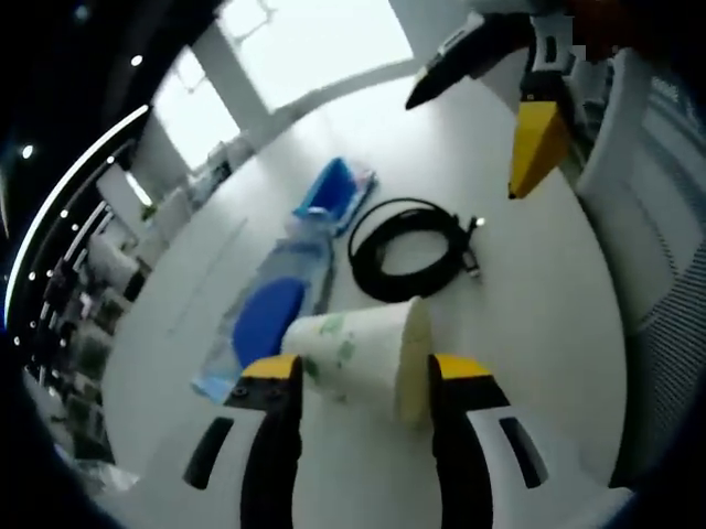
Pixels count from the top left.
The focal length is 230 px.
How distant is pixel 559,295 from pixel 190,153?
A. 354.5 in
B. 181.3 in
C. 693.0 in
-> B.
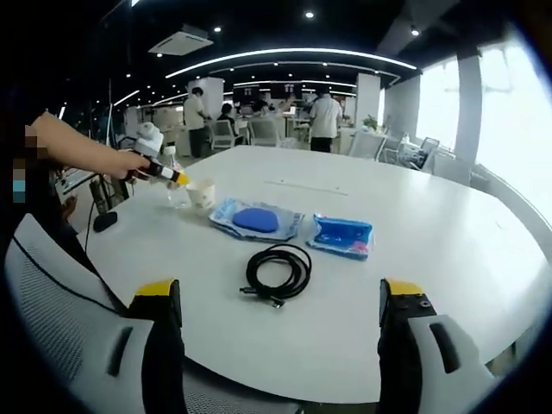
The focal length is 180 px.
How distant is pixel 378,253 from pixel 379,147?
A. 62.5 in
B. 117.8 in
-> A.
